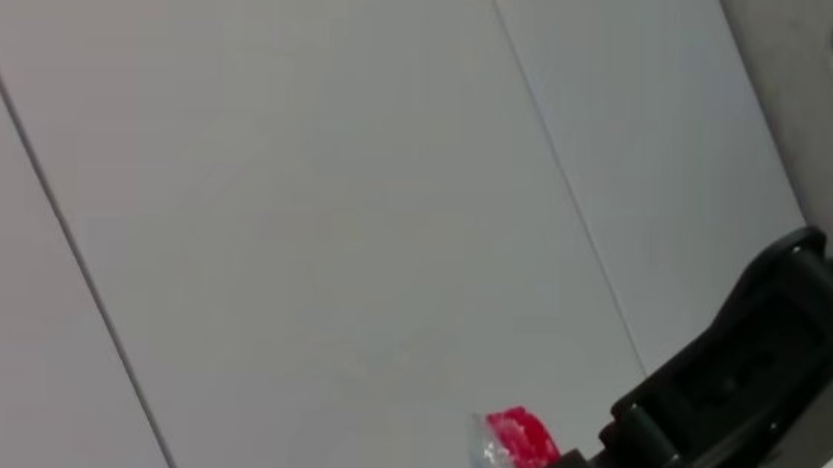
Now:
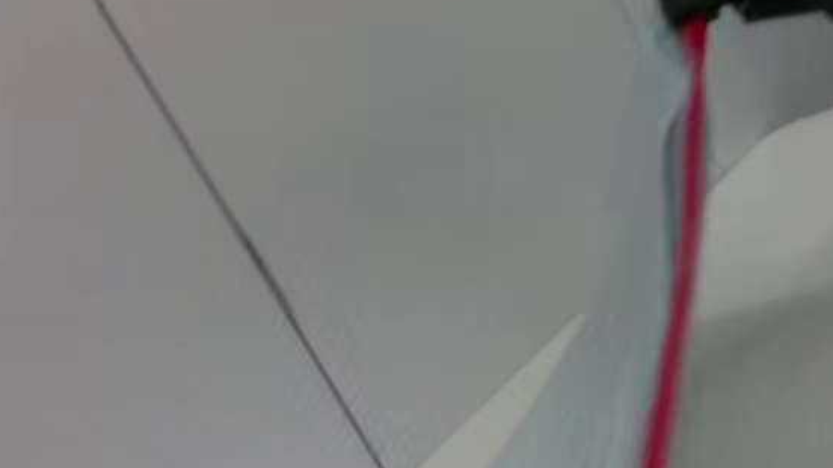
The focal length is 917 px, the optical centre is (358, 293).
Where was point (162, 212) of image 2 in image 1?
[83, 452]
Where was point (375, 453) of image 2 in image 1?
out of view
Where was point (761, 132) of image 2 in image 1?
hidden
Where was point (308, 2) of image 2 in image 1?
[278, 221]
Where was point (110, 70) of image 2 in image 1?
[48, 283]
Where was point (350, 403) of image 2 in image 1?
out of view
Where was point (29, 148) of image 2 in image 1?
out of view
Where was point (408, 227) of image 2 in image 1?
out of view
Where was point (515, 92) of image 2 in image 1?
[482, 330]
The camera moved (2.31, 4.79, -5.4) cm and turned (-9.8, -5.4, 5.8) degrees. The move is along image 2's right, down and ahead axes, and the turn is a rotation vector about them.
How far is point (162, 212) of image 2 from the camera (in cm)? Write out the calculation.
In image 1: (83, 452)
Lens distortion: small
With the camera's turn undone = (83, 452) rotated by (9.8, 5.4, -5.8) degrees = (188, 314)
Parallax in y = 314 - 212 = 102 px
Pixels from centre = 314 - 293 = 21 px
Depth = (focal length * move down - pixels from centre * move ahead) / parallax = (917 * 4.79 - 21 * (-5.4)) / 102 = (4392.43 - (-113.4)) / 102 = 4505.83 / 102 = 44.2 cm
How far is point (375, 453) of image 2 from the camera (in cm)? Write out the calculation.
In image 1: out of view, so can't triangulate
Estimated depth ≈ 49.6 cm
